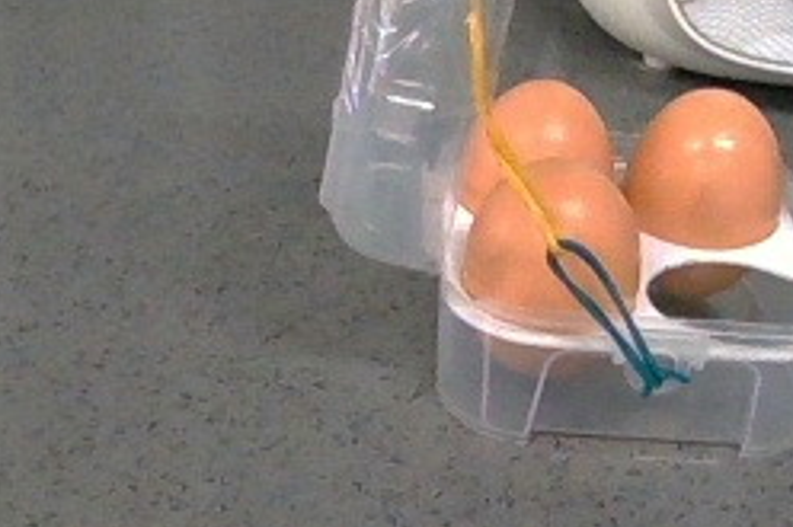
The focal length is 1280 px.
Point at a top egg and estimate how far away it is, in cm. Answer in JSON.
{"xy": [705, 183], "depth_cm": 33.2}
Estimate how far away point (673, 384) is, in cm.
30.2
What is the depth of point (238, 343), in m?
0.347
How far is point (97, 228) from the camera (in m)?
0.398
